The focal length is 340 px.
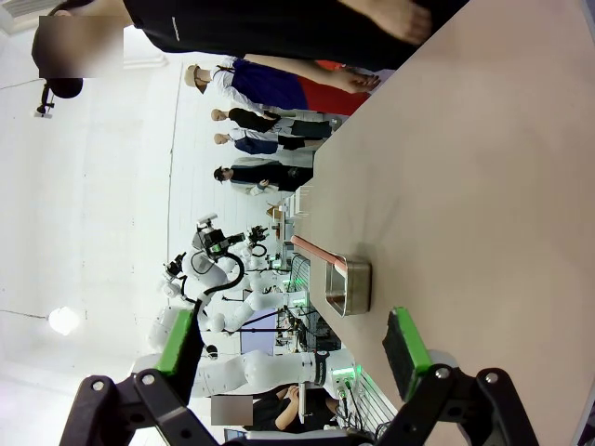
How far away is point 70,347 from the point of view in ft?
12.453

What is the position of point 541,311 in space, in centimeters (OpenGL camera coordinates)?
(21.7, -7.5, -24.0)

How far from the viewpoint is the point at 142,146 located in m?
4.276

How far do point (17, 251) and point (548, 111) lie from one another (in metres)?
5.476

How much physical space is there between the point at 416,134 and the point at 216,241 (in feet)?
2.821

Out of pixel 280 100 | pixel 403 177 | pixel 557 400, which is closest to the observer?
pixel 557 400

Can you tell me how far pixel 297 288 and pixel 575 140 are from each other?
8.428 ft

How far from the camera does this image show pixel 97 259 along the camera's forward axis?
13.174ft

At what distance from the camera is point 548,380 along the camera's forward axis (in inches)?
8.49

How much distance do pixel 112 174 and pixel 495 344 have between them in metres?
4.828

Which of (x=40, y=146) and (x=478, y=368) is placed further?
(x=40, y=146)

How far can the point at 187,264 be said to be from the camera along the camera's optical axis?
1.173 metres

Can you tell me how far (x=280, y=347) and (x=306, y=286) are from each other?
2.791ft

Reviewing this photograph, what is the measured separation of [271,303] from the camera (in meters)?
2.164

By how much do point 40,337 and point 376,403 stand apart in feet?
16.184

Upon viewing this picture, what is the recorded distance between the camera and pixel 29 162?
373.6 cm

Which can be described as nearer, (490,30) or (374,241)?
(490,30)

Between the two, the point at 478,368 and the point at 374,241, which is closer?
the point at 478,368

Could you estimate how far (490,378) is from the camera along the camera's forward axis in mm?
85

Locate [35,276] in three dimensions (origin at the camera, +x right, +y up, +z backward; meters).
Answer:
(-3.739, -0.690, -3.706)

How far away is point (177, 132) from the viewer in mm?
4428

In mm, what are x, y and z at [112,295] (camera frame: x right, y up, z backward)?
(-2553, -916, -4044)

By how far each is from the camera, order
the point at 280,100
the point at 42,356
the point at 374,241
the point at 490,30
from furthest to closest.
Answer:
the point at 42,356 > the point at 280,100 > the point at 374,241 > the point at 490,30
